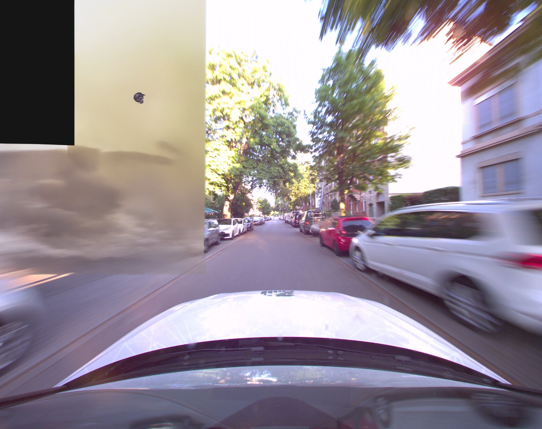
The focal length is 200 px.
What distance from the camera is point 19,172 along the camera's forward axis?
6.54 metres

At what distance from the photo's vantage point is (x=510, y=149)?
10.3 metres

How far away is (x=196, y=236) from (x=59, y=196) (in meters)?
6.09

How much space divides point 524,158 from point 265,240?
1357cm

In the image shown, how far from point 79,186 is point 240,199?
89.6ft

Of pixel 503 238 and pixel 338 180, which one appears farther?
pixel 338 180

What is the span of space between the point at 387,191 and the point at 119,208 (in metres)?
26.8

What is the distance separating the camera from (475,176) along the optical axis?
39.7ft

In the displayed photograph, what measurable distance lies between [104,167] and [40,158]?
422 centimetres

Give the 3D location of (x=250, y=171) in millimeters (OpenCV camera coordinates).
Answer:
(-2168, -3661, 17790)

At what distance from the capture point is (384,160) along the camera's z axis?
10.7 metres

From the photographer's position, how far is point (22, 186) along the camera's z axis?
19.6ft

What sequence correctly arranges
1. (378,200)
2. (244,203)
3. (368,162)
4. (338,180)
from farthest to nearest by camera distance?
1. (244,203)
2. (378,200)
3. (338,180)
4. (368,162)

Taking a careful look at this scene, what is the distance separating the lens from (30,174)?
645cm

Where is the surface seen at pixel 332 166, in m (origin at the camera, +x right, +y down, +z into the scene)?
(4.18, -3.34, 14.57)

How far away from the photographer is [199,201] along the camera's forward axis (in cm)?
3564

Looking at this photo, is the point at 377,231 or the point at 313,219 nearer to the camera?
the point at 377,231

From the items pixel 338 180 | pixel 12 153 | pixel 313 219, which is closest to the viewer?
pixel 12 153

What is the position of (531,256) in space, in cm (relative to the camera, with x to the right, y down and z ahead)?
(262, 43, 207)

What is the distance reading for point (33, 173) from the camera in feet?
21.3

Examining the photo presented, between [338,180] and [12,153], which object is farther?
[338,180]

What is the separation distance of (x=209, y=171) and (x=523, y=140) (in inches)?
682

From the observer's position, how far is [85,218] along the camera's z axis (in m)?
13.7
